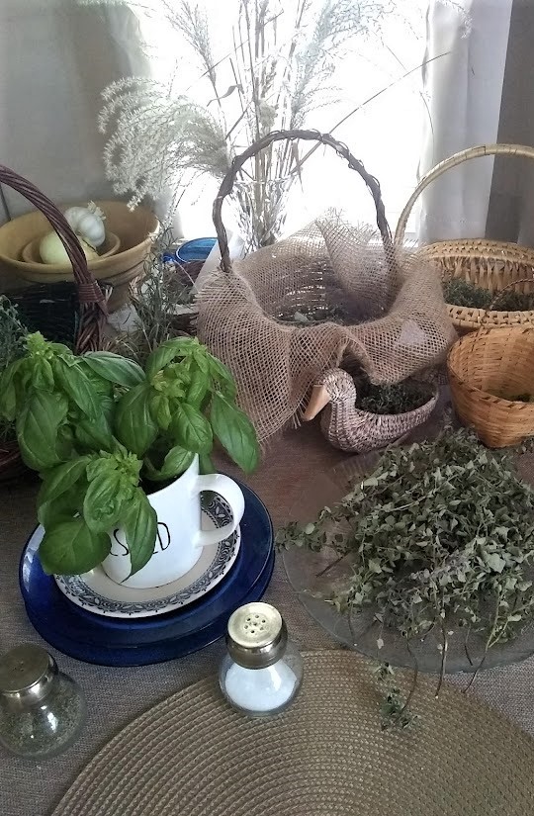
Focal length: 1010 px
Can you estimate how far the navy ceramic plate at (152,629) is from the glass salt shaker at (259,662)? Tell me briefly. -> 12.3 cm
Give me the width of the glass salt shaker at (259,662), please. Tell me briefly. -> 6.6 cm or so.
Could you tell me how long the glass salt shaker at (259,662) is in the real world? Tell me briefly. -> Roughly 9.2 cm.
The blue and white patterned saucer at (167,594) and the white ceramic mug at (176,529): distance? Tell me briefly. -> ~6.4 cm
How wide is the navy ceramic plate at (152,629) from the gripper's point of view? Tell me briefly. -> About 20.5 cm.
